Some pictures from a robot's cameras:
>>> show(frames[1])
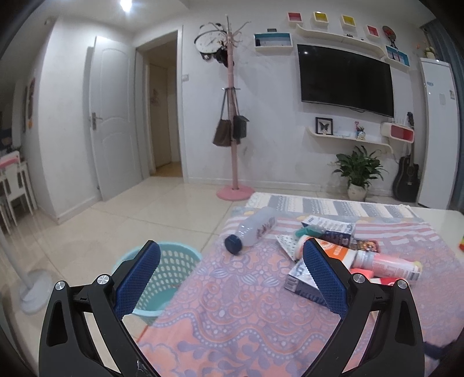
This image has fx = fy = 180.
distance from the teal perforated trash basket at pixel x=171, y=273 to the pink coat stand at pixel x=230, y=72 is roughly 158.2 cm
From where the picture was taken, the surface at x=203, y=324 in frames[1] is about 21.2 cm away.
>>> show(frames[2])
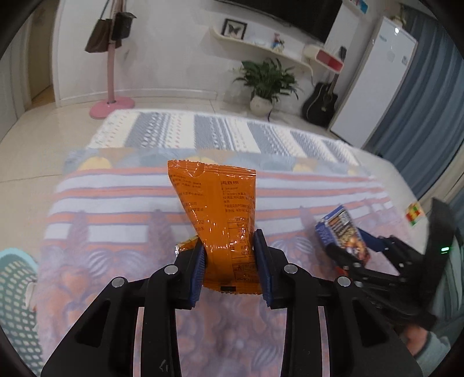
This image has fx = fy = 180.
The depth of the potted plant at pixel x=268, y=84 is 114.0 cm.
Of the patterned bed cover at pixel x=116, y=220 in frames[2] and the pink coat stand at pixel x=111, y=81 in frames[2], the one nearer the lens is the patterned bed cover.
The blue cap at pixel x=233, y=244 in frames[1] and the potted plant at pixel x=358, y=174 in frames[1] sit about 145.5 cm from each other.
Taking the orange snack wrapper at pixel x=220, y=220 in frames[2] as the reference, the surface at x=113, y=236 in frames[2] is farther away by 4.2 cm.
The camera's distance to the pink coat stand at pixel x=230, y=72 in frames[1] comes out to 134.7 cm.
